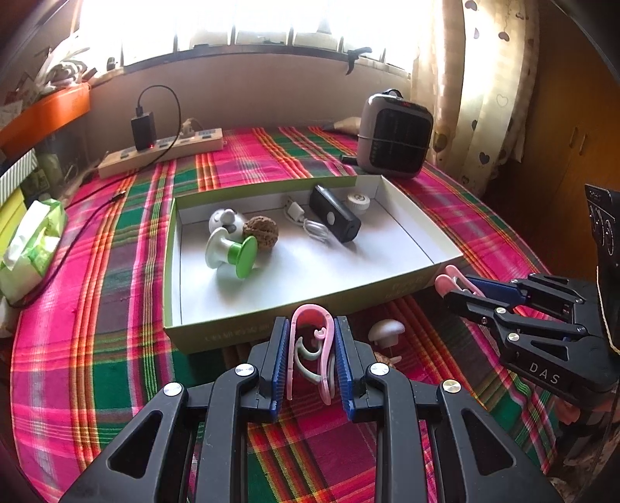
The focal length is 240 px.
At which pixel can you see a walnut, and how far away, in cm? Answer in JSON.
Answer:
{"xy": [260, 232], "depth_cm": 19.0}

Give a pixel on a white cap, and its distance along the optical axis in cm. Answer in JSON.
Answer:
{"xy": [357, 201], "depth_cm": 25.0}

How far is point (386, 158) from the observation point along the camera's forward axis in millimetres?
327

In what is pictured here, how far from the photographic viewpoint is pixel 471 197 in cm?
37.9

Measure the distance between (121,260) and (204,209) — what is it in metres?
0.101

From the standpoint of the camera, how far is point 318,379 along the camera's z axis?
0.321 feet

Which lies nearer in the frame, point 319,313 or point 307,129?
point 319,313

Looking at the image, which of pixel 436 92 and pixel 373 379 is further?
pixel 436 92

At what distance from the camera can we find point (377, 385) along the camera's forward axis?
71 mm

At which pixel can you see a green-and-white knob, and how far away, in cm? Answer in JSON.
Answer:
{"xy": [233, 252], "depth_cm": 17.0}

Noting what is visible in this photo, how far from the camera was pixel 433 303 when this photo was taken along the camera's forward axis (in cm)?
19.0

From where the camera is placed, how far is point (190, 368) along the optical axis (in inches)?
5.15

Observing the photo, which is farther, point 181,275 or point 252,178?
point 252,178

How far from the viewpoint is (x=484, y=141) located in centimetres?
62.0

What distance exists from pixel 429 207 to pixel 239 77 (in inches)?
19.61

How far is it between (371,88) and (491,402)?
72.4 centimetres

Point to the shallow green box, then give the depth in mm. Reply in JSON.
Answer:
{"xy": [271, 186], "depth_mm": 232}

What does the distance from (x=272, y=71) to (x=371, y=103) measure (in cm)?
32.3

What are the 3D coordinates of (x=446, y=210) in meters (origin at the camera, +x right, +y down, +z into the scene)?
(0.209, -0.077, 0.314)

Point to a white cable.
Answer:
[310,226]

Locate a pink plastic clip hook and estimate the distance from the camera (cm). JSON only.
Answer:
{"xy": [310, 308], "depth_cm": 11.6}

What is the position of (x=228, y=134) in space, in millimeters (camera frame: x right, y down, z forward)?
(-173, -274, 445)

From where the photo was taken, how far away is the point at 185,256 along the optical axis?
19.2cm
